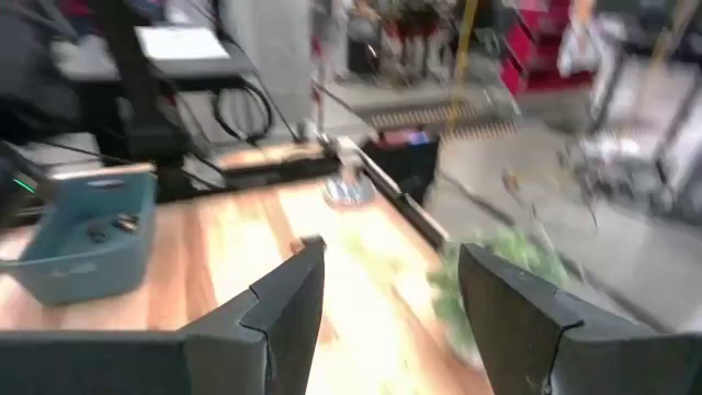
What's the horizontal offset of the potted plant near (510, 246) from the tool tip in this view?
right by 14 centimetres

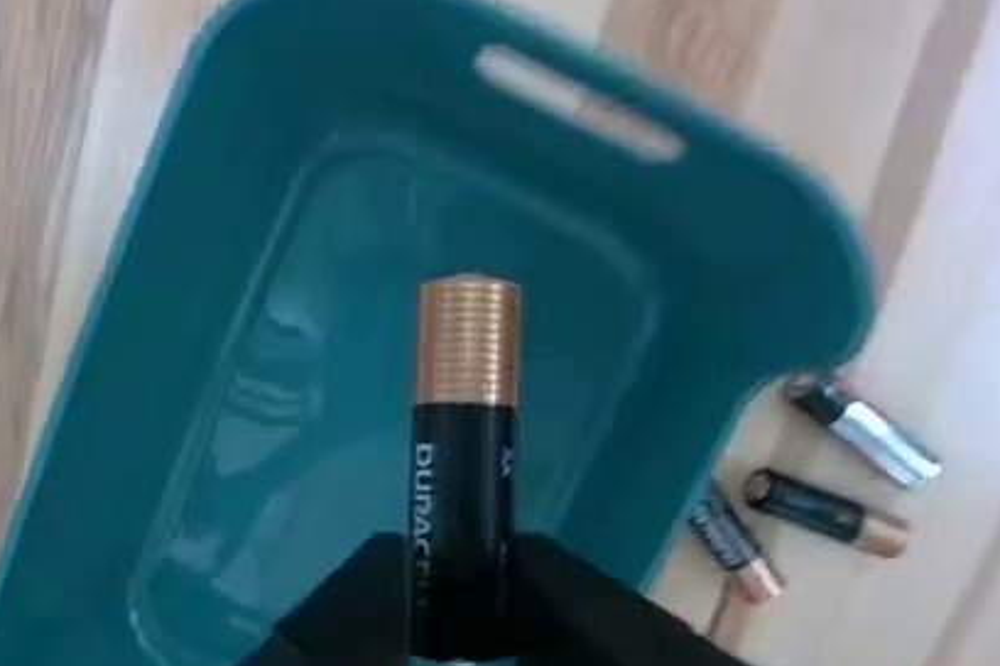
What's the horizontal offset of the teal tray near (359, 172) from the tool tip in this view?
left by 2 centimetres

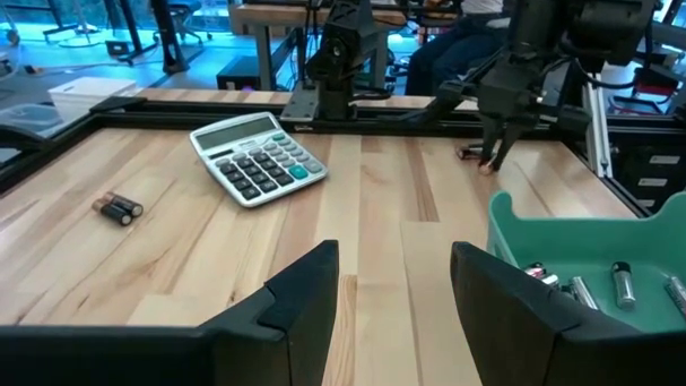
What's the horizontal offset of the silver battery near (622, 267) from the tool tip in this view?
right by 22 centimetres

